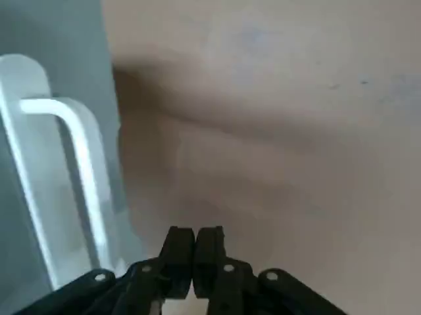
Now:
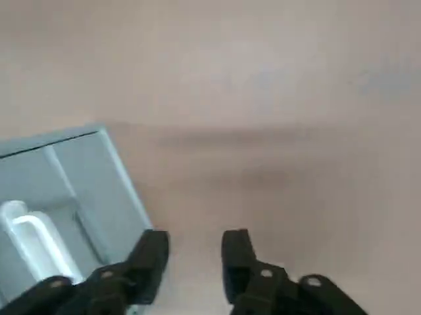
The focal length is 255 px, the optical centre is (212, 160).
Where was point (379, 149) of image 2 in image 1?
[370, 183]
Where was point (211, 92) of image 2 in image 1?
[178, 37]
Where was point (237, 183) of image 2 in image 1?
[180, 169]
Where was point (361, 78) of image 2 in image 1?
[382, 82]
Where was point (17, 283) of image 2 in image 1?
out of view
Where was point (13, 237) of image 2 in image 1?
out of view
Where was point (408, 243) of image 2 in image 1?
[359, 302]
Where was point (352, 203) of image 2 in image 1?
[312, 237]
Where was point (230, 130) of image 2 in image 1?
[189, 98]
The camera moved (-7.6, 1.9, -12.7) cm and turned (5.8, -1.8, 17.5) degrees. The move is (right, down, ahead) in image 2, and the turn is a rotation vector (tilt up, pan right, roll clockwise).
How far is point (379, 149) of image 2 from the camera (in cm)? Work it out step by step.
In image 1: (370, 183)
Lens distortion: small
Corrected for the turn = (370, 183) rotated by (-5.8, 1.8, -17.5) degrees = (386, 158)
Parallax in y = 158 − 149 = 9 px, too small to triangulate
Estimated depth ≈ 47.2 cm
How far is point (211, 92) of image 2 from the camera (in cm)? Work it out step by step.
In image 1: (178, 37)
Lens distortion: small
Corrected for the turn = (178, 37) rotated by (-5.8, 1.8, -17.5) degrees = (157, 81)
Parallax in x = 157 − 211 = -54 px
Pixels from centre = 157 − 212 = -55 px
Depth = (focal length × move right − pixels from centre × move ahead) ÷ parallax = (255 × (-7.6) − (-55) × (-12.7)) ÷ (-54) = (-1938 − 698.5) ÷ (-54) = -2636.5 ÷ (-54) = 48.8 cm
